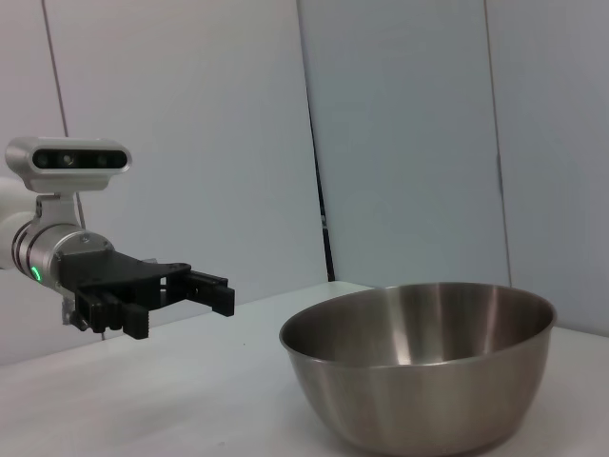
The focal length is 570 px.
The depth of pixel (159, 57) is 88.5 centimetres.
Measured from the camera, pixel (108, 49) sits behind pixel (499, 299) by 33.3 centimetres.
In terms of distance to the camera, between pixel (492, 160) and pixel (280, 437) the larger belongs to pixel (492, 160).
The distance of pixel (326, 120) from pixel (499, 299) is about 57.2 centimetres.
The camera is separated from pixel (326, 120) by 100.6 centimetres.
